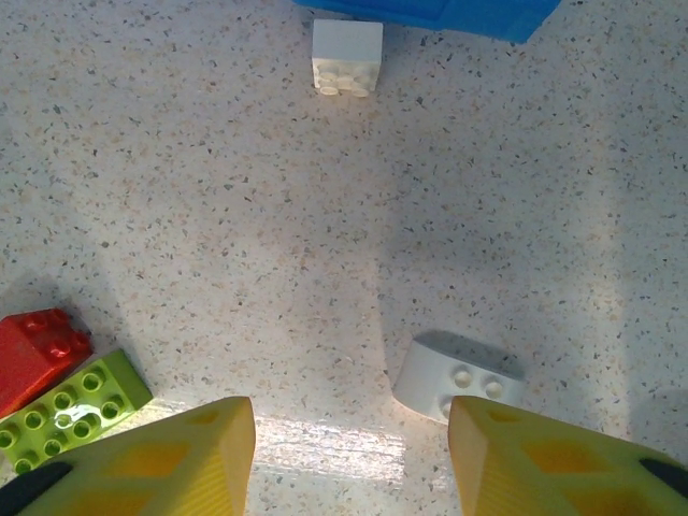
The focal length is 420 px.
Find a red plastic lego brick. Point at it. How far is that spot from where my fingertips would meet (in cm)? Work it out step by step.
Where the fingertips would meet: pixel (351, 418), depth ~ 9.3 cm
Red plastic lego brick: pixel (41, 349), depth ~ 18.8 cm
Forward = object depth - fingertip depth = 18.8 - 9.3 = 9.5 cm
Right of the fingertips ~ -13.9 cm
Down from the fingertips ~ 0.5 cm
Distance = sqrt(forward**2 + right**2 + down**2) = sqrt(9.5**2 + (-13.9)**2 + 0.5**2) = 16.8 cm
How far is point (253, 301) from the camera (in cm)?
22.0
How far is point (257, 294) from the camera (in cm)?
22.0
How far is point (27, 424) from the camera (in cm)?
19.6
